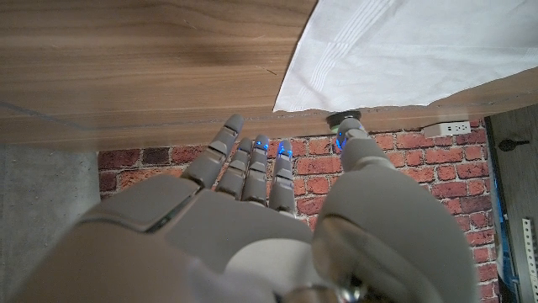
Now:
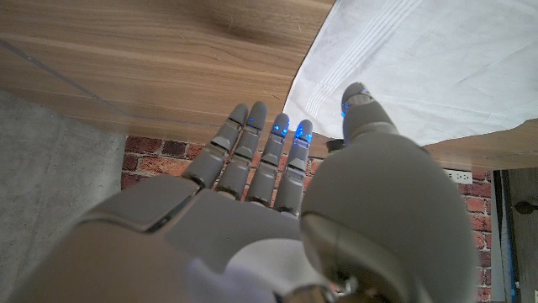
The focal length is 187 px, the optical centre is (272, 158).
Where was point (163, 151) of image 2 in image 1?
[144, 162]
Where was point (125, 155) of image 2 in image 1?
[100, 174]
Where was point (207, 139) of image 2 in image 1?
[192, 139]
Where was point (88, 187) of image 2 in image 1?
[64, 219]
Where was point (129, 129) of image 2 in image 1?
[98, 144]
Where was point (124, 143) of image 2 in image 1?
[96, 161]
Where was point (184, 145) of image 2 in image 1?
[166, 150]
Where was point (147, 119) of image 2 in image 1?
[114, 130]
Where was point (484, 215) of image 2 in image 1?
[482, 160]
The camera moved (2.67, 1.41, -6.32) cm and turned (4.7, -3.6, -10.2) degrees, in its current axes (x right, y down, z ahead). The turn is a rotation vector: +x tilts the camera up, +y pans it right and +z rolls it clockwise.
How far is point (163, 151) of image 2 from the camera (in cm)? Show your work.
Match in image 1: (144, 162)
Lens distortion: small
Corrected for the turn = (144, 162) rotated by (-4.7, 3.6, 10.2) degrees = (160, 156)
Shift in y = 156 - 151 = 5 px, too small to triangulate
Depth ~ 72.5 cm
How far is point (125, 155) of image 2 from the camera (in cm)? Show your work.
Match in image 1: (100, 174)
Lens distortion: small
Corrected for the turn = (100, 174) rotated by (-4.7, 3.6, 10.2) degrees = (119, 160)
Shift in x = 119 - 125 = -6 px, too small to triangulate
Depth ~ 71.3 cm
